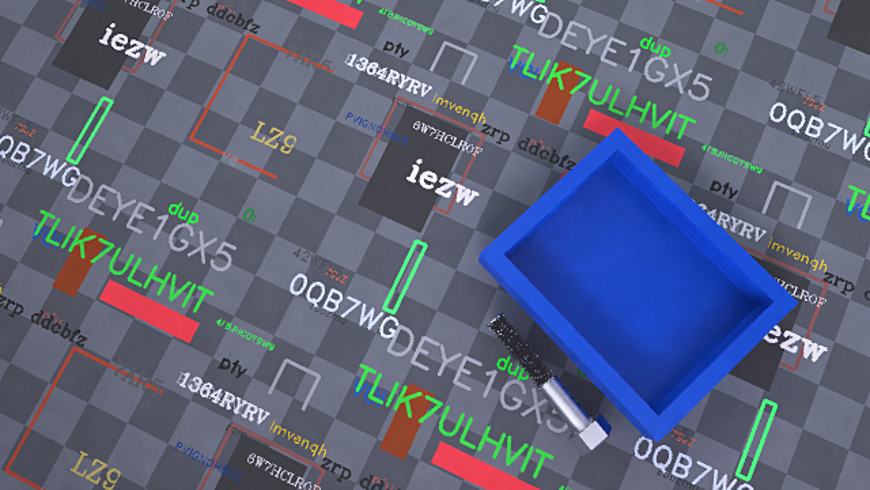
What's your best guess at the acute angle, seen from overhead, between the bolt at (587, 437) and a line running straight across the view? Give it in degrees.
51
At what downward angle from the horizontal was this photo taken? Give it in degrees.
79
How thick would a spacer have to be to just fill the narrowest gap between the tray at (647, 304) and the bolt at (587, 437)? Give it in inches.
0.3
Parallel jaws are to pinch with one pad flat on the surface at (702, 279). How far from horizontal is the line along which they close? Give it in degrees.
90
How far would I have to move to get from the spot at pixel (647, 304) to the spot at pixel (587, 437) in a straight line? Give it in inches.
2.5
